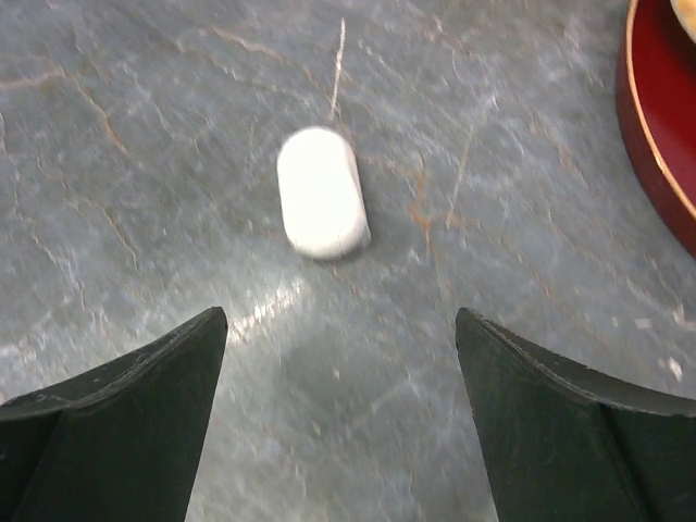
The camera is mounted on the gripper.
Is it the point at (96, 50) or the point at (498, 313) that's closer to the camera?
Looks like the point at (498, 313).
The point at (140, 494) and the point at (287, 157): which one is nearer to the camera?
The point at (140, 494) sits closer.
Quick one: depth of the point at (679, 257)?
It's about 8.1 inches away.
